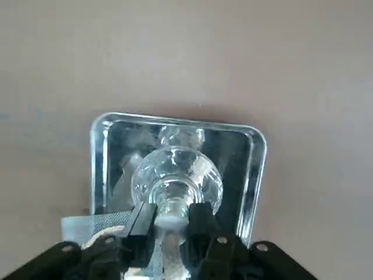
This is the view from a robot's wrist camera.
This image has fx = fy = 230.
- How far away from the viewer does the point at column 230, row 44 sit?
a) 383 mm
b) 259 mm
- b)
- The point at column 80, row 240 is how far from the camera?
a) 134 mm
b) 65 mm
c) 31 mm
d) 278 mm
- d)
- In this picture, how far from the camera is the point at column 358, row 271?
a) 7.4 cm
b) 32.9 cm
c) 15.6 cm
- b)
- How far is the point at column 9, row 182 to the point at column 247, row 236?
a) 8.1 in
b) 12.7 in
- b)
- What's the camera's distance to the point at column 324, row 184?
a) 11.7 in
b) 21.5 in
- a)
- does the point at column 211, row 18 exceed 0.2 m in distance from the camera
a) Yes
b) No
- a)
